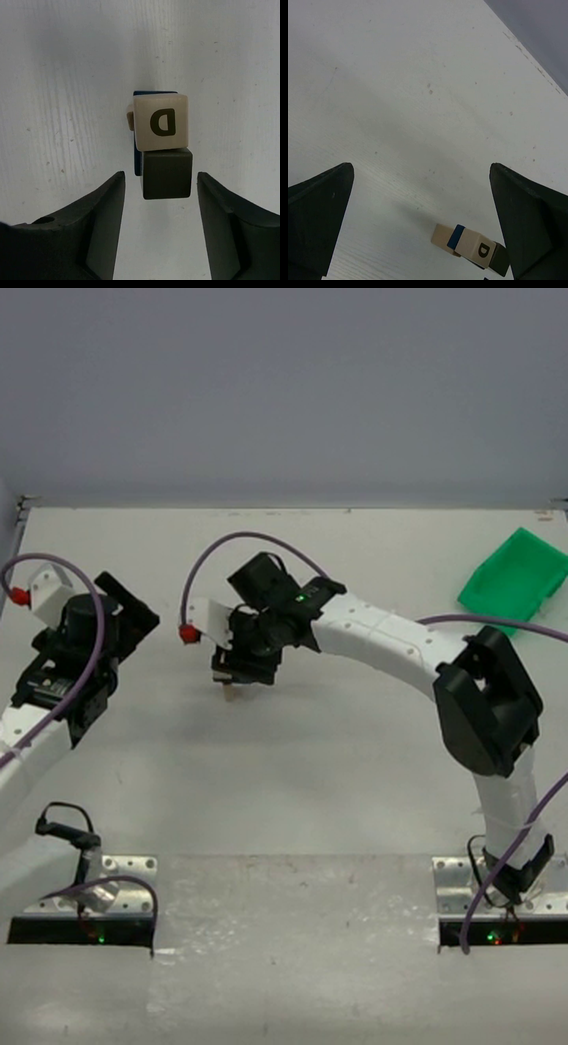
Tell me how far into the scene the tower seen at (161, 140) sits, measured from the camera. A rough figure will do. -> 13 cm
